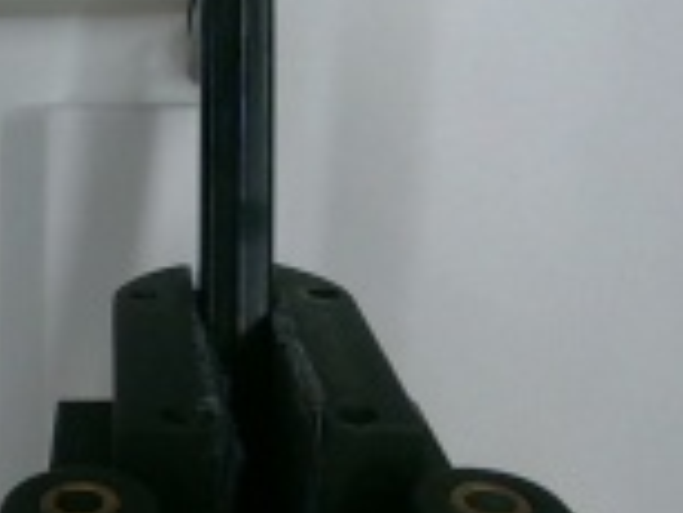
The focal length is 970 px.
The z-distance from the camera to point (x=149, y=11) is 0.134 metres.
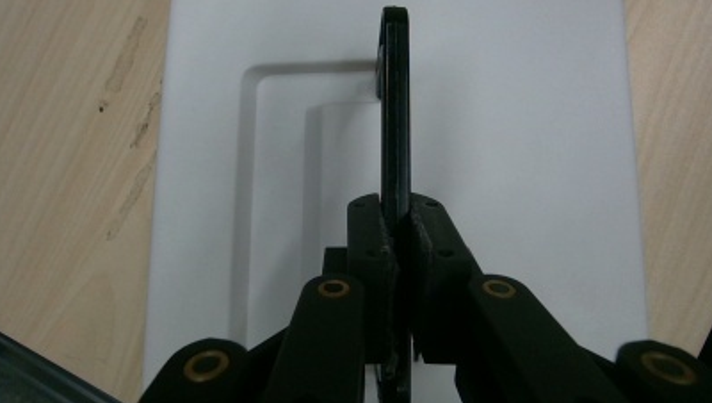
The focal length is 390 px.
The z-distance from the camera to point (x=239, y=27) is 0.176 metres.
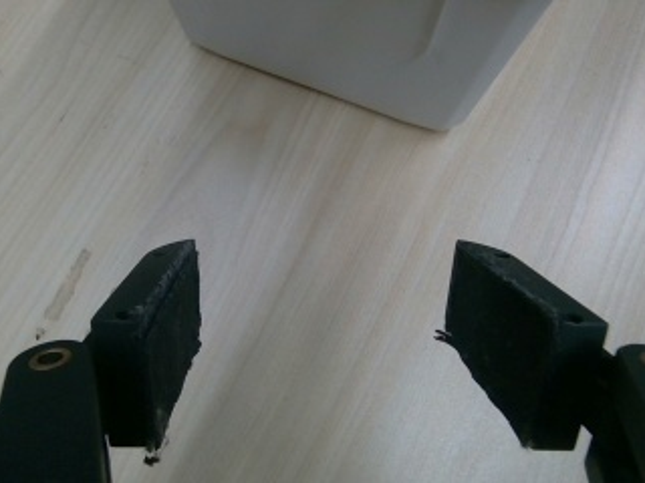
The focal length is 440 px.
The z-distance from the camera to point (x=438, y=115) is 0.203 metres.
